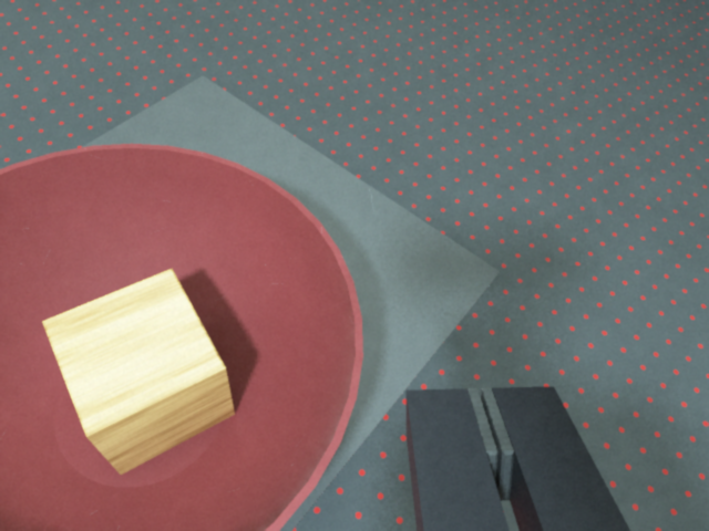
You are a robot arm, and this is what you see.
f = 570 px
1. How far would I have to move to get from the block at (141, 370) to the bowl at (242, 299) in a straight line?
8.1 cm
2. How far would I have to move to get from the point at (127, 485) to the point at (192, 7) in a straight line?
38.4 cm
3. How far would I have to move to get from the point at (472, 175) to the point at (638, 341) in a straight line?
15.1 cm
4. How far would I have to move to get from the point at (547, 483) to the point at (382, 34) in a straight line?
45.5 cm
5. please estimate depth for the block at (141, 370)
22.8 cm
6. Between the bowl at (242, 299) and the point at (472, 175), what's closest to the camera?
the bowl at (242, 299)
